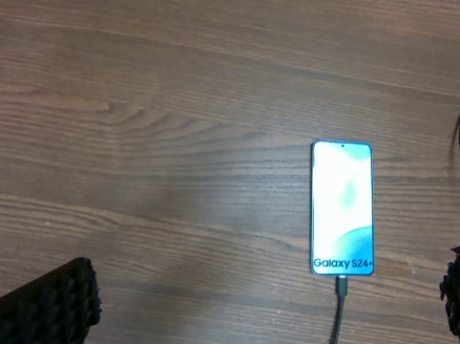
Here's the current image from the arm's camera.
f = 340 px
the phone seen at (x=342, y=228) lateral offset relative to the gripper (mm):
96 to the right
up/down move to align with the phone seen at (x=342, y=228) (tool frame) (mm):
180 down
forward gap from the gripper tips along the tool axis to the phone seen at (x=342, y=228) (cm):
25.2
